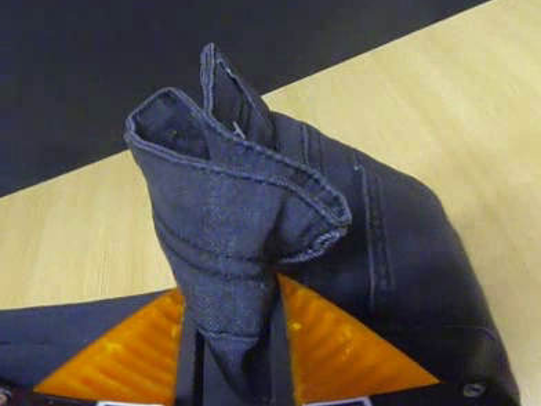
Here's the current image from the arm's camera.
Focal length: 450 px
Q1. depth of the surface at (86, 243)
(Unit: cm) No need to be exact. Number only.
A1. 43

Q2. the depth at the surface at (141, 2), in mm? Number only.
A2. 384

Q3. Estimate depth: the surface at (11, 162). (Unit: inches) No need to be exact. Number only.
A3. 22

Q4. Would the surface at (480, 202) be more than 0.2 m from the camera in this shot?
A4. yes

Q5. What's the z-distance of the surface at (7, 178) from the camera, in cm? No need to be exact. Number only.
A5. 57

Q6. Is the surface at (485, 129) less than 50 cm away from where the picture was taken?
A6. yes

